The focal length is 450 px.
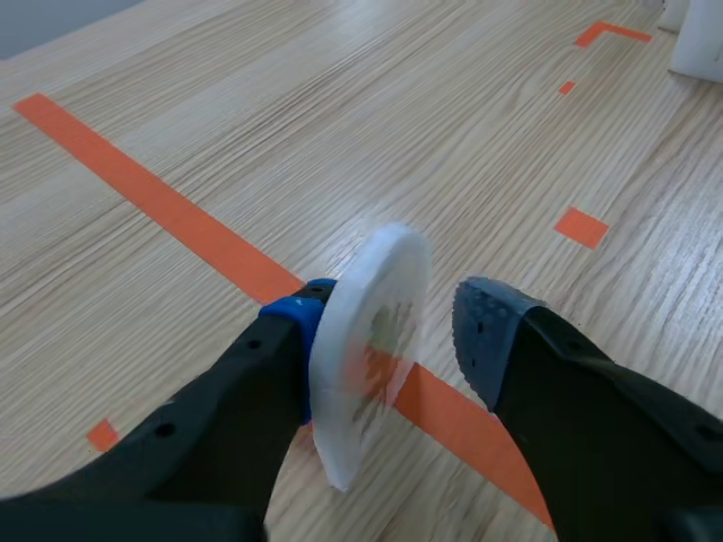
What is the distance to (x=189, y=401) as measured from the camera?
0.079m

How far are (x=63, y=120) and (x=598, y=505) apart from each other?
32.5 cm

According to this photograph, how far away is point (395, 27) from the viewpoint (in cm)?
32.3

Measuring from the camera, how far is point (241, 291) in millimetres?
190

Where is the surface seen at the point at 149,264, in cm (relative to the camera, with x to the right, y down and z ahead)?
(-9.8, -0.7, 20.0)

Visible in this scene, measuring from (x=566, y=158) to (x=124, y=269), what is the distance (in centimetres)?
22.6

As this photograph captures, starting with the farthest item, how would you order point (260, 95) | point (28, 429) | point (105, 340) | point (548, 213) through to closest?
point (260, 95) > point (548, 213) > point (105, 340) > point (28, 429)

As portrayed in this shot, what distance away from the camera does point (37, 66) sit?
1.006 ft

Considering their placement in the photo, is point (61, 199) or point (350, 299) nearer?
point (350, 299)

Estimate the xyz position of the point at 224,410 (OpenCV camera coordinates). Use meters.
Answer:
(-0.025, 0.023, 0.079)

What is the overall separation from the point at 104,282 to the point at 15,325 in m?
0.037

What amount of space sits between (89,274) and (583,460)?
0.204 m

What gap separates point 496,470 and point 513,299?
0.067 meters

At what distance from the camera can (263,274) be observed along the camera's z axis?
0.195 m

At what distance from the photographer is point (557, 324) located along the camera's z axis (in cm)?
10.0

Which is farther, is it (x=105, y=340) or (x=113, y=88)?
(x=113, y=88)

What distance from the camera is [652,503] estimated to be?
73 mm

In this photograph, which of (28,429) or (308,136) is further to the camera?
(308,136)

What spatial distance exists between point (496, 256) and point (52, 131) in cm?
26.5

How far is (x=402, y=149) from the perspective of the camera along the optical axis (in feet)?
0.794

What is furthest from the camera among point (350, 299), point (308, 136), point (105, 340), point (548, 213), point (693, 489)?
point (308, 136)

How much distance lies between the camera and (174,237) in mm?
210

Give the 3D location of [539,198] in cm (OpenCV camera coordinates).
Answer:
(8.5, -4.0, 21.7)
